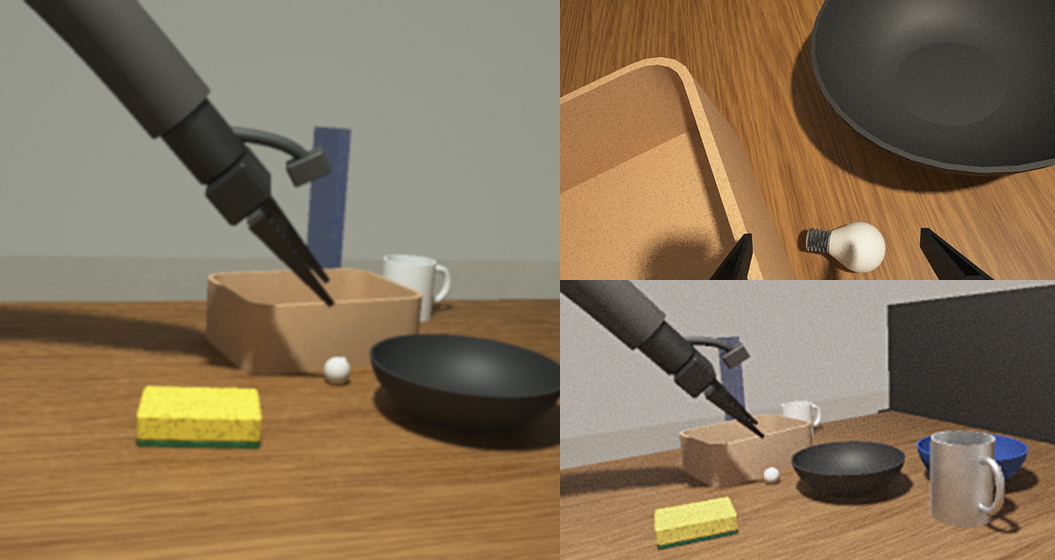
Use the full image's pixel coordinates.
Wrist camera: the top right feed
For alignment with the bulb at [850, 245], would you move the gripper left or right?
right
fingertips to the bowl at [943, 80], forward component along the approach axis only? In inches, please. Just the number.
5.7
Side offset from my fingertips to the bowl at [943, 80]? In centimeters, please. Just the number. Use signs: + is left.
-9.2
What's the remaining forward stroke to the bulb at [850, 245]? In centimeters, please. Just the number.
5.9
